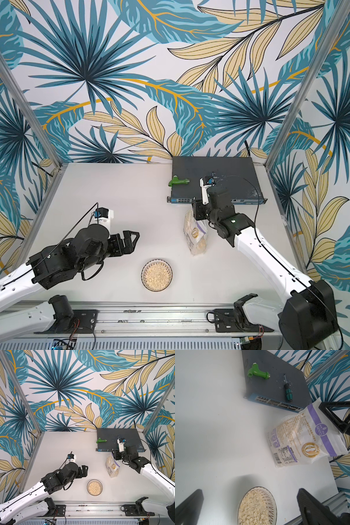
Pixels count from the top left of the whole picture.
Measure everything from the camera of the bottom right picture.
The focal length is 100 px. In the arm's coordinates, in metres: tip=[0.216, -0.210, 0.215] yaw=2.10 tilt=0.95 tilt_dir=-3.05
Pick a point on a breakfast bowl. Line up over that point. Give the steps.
Breakfast bowl: pixel (257, 507)
Spot straight below the gripper: (209, 482)
Offset right in the picture ~ 0.118 m
Offset up in the picture ~ -0.059 m
Picture right, in the arm's axes = (cos(yaw), sin(yaw)) = (cos(2.10), sin(2.10)) = (-0.505, 0.863)
Picture up, in the arm's axes = (-sin(yaw), cos(yaw)) = (-0.863, -0.505)
Move = offset right * picture right + offset up * picture up = 0.118 * (-0.505, 0.863) + (-0.059) * (-0.863, -0.505) = (-0.009, 0.132) m
Target = tip + move = (0.216, -0.210) + (-0.009, 0.132) = (0.207, -0.078) m
Length of the move = sqrt((-0.009)**2 + 0.132**2) = 0.132 m
Lined up before moving (within 0.02 m)? 0.132 >= 0.02, so no
